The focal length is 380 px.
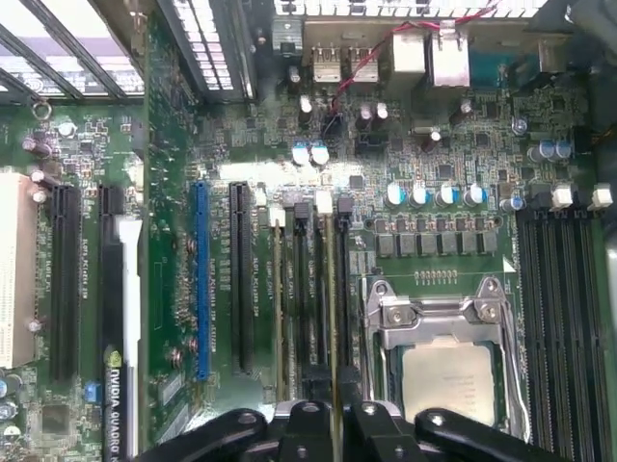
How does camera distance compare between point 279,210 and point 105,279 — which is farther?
point 279,210

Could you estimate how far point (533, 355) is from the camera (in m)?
0.186

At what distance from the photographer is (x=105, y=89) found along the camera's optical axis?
0.582 feet

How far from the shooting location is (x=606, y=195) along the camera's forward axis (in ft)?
0.586

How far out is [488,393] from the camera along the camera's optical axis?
179 millimetres

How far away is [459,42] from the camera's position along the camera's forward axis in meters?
0.169

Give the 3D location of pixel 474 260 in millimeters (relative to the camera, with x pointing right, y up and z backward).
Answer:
(84, -12, -191)

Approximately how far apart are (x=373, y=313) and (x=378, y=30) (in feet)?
0.423

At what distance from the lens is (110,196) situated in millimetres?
177

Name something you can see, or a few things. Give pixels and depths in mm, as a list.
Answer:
- graphics card (115, 404): 110 mm
- processor (448, 380): 178 mm

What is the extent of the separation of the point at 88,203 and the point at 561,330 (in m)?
0.241

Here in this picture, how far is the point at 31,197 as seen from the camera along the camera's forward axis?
174 mm

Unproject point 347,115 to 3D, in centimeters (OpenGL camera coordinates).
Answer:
(2.0, 6.1, -19.2)

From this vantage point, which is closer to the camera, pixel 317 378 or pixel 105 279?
pixel 105 279

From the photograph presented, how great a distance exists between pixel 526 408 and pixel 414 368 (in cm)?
6.1

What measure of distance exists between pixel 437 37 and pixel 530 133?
0.249 feet

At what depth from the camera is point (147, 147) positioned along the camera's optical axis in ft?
0.384

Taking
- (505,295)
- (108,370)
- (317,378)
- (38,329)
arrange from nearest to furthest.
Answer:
(108,370) → (317,378) → (38,329) → (505,295)
